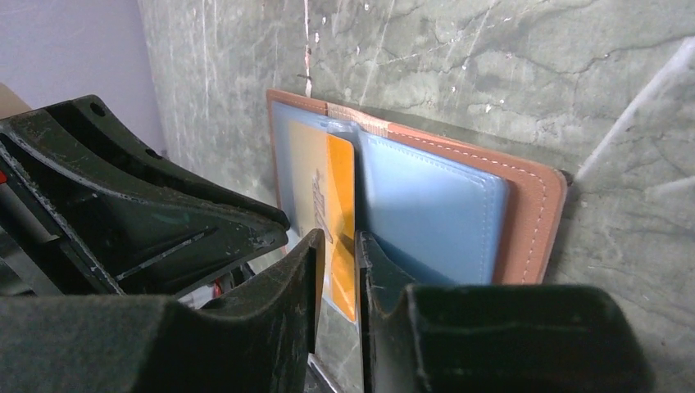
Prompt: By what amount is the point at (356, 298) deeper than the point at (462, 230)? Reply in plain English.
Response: From the viewpoint, the point at (356, 298) is farther than the point at (462, 230) by approximately 6 cm.

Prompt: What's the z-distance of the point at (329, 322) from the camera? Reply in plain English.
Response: The point at (329, 322) has a depth from the camera of 21 cm.

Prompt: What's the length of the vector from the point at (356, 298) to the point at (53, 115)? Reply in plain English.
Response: Measured in 3D, the distance from the point at (356, 298) to the point at (53, 115) is 16 cm.

